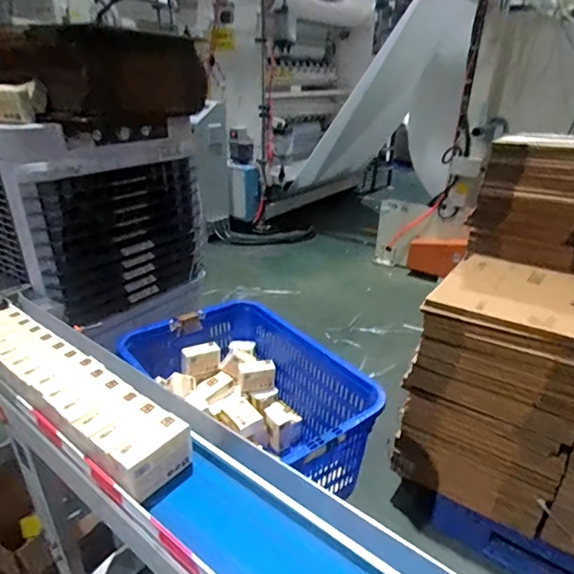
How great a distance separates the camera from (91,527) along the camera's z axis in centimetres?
121.8

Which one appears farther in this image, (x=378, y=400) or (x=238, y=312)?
(x=238, y=312)

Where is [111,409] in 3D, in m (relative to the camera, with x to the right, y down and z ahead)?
(-0.293, 0.207, 0.753)

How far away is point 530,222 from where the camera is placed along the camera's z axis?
1.64m

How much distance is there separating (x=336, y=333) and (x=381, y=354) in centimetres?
32.1

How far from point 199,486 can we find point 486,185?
4.966 ft

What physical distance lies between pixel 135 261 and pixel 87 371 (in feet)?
2.52

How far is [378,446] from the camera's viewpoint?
1.99 metres

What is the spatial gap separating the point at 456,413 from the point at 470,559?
52.1 centimetres

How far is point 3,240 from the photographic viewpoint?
1.33 metres

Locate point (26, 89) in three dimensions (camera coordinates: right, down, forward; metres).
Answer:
(-0.670, -0.505, 1.200)

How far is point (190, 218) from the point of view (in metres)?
1.75

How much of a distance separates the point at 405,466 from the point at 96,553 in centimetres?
104.8

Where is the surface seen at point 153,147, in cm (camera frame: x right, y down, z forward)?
(-43.9, -45.7, 151.2)

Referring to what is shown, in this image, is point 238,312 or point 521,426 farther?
point 238,312

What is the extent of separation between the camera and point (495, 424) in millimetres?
1395

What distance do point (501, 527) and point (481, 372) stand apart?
0.55m

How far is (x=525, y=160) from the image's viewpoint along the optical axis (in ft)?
5.16

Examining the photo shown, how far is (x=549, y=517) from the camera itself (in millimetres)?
1360

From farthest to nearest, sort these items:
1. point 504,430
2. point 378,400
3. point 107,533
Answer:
point 504,430, point 107,533, point 378,400

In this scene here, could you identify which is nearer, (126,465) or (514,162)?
(126,465)

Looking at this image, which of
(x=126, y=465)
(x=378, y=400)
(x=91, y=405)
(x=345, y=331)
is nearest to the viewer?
(x=126, y=465)

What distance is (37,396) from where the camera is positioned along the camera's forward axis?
80.1cm
